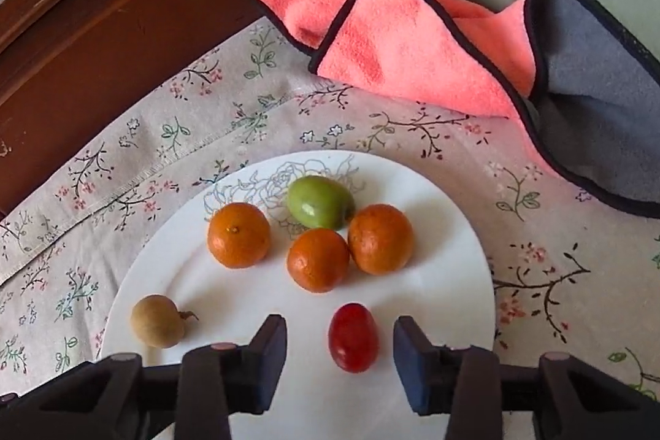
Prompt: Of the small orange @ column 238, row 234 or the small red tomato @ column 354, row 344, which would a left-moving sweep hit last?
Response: The small orange

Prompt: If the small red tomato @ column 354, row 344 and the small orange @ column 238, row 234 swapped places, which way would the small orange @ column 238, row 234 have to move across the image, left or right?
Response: Right

